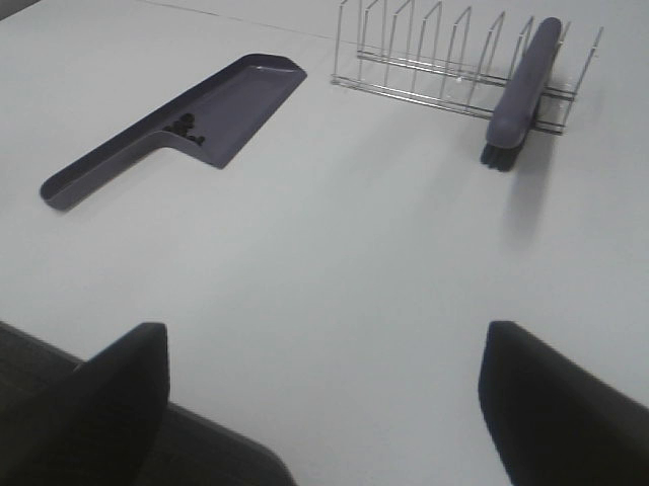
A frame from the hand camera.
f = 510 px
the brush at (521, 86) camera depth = 18 inches
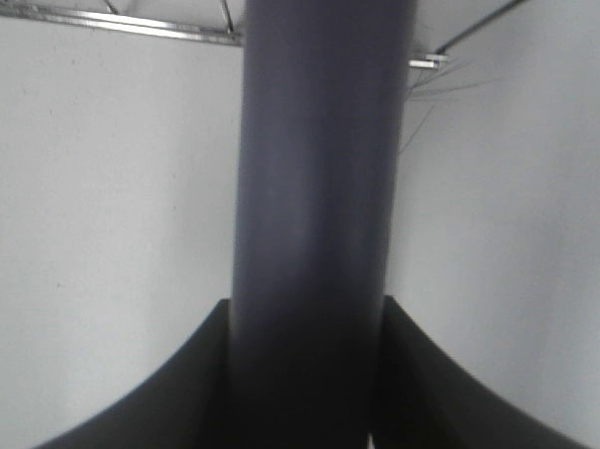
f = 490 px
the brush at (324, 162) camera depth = 3 inches
